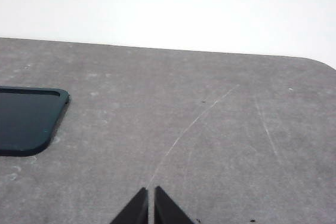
**I need the approach-axis distance from the fingertips to the black tray located at (x=2, y=118).**
242 mm.

**Which side of the fingers is the black tray located at (x=2, y=118) on, and how far over?**
Left: 198 mm.

